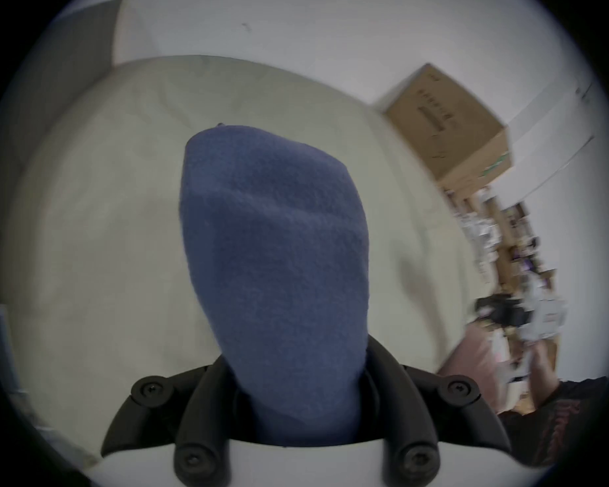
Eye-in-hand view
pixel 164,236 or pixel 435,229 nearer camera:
Pixel 164,236
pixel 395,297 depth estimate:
11.7 inches
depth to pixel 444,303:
14.4 inches
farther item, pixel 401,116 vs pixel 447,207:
Pixel 401,116
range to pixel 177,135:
9.5 inches
